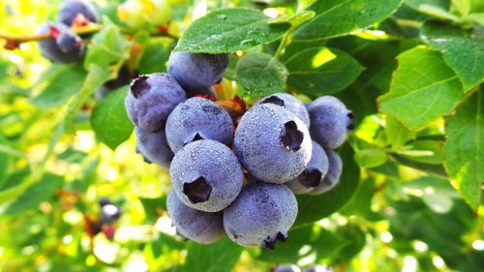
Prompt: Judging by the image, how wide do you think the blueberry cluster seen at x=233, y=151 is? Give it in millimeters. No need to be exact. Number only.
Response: 46

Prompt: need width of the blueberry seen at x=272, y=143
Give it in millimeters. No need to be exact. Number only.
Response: 16

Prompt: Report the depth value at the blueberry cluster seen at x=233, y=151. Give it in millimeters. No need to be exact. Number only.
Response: 152

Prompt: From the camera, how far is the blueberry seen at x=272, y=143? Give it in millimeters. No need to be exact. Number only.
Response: 142

